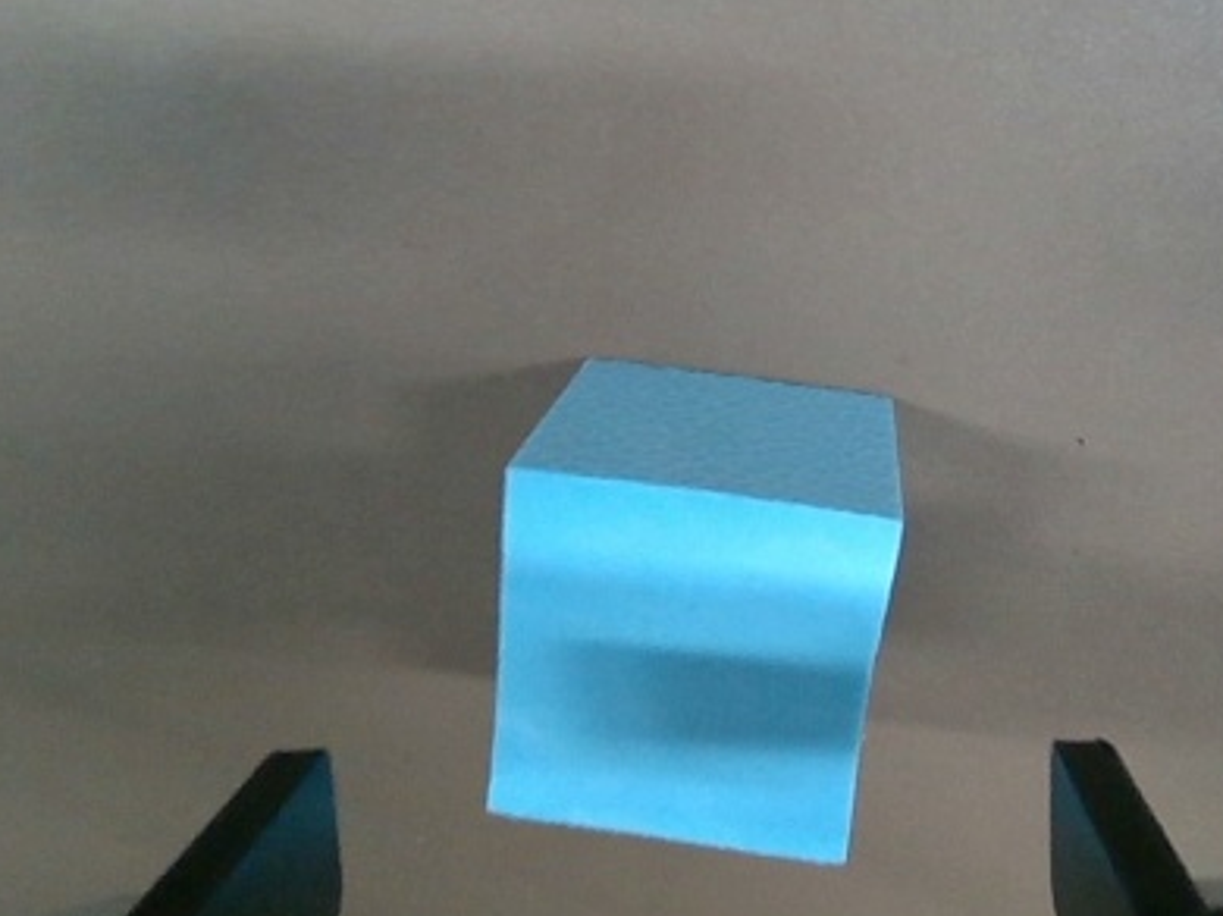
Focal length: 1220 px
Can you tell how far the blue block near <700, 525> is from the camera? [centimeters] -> 17 centimeters
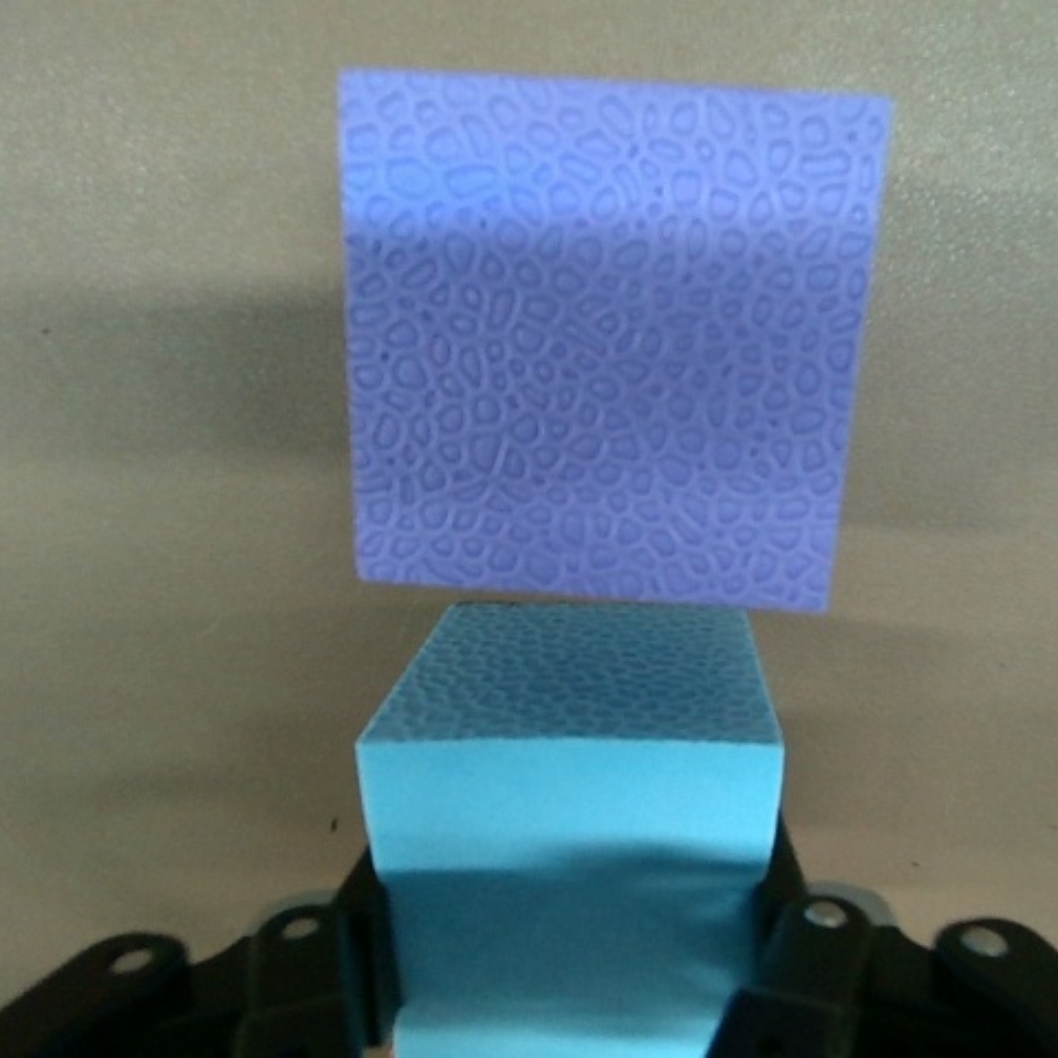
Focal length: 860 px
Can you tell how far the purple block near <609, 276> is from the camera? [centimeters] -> 9 centimeters
